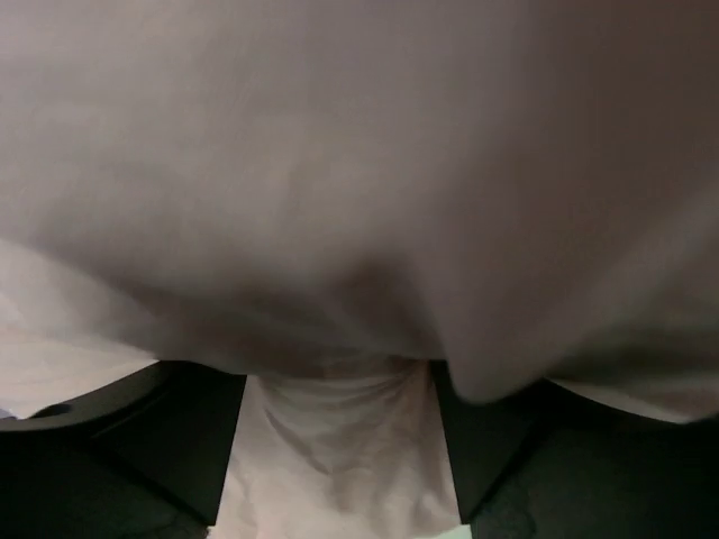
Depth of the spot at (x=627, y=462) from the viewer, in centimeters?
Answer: 4.6 cm
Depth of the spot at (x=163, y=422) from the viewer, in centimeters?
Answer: 8.3 cm
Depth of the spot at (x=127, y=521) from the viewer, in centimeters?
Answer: 7.3 cm
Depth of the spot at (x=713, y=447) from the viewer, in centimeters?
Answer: 3.7 cm
